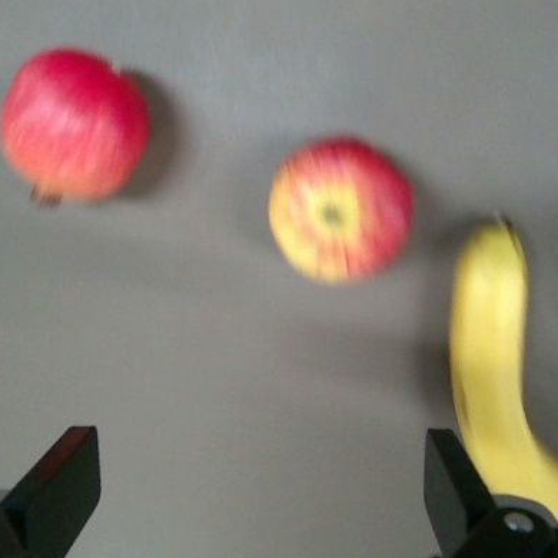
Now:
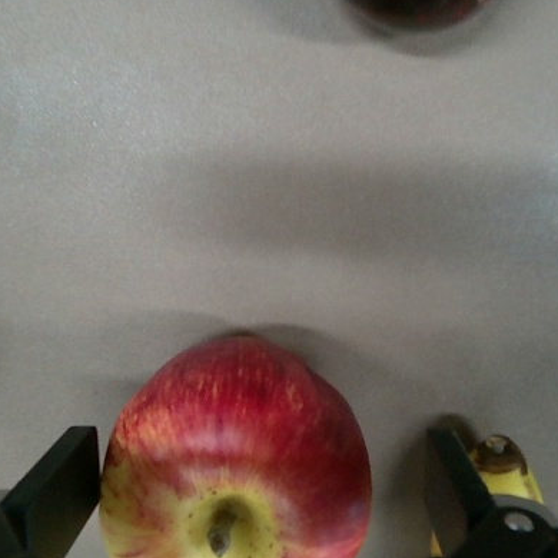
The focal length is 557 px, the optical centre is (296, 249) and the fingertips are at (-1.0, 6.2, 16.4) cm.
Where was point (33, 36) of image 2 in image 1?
out of view
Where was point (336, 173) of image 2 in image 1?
[415, 53]
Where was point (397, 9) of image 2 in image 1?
out of view
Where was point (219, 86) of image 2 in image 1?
[349, 0]
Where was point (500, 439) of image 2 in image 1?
[502, 217]
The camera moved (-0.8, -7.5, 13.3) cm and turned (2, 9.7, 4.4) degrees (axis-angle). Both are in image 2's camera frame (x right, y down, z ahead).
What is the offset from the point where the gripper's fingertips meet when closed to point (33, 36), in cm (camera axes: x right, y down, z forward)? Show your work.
Same point in image 1: out of view, so can't triangulate
Depth by eye ≈ 17.4 cm
Right of the camera = (x - centre x) · depth / focal length = (33 - 296) · 17.4 / 557 = -8.2 cm
Down from the camera = (y - centre y) · depth / focal length = (36 - 249) · 17.4 / 557 = -6.7 cm
Offset = (right, down, depth) - fingertips = (-8.2, -6.7, 17.4) - (-1.0, 6.2, 16.4) = (-7.2, -12.9, 1.0) cm
If I closed now, would that point be between the fingertips? no
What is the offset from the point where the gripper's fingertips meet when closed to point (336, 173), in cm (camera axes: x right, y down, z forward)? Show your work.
Same point in image 1: (415, 53)
Lens distortion: small
Corrected for the turn = (415, 53) rotated by (-2, -9.7, -4.4) degrees = (304, 73)
Parallax in y = 73 - 173 = -100 px
Pixels from centre = 73 - 249 = -176 px
Depth = (focal length · move down - pixels from centre · move ahead) / parallax = (557 · (-7.5) - (-176) · 13.3) / (-100) = (-4177.5 - (-2340.8)) / (-100) = -1836.7 / (-100) = 18.4 cm
Right of the camera = (x - centre x) · depth / focal length = (336 - 296) · 18.4 / 557 = 1.3 cm
Down from the camera = (y - centre y) · depth / focal length = (173 - 249) · 18.4 / 557 = -2.5 cm
Offset = (right, down, depth) - fingertips = (1.3, -2.5, 18.4) - (-1.0, 6.2, 16.4) = (2.3, -8.7, 2.0) cm
If I closed now, would that point be between the fingertips? no
